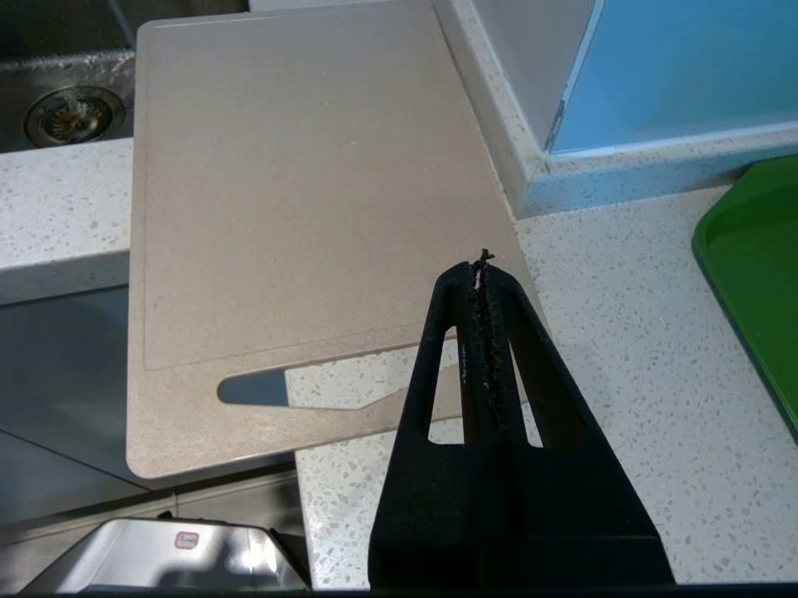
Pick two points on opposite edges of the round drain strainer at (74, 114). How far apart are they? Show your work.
True span ≈ 11.3 cm
Edges: (25, 122), (123, 108)
Apparent span = √((123 − 25)² + (122 − 108)²) = 99 px
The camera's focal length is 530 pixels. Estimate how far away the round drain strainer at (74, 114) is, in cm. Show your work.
Depth = focal length × true span ÷ apparent span = 530 × 11.3 ÷ 99 = 60.5 cm
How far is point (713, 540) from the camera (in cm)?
28.3
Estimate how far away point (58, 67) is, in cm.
67.9
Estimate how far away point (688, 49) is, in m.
0.29
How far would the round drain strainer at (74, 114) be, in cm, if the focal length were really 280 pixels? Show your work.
Depth = focal length × true span ÷ apparent span = 280 × 11.3 ÷ 99 = 32.0 cm
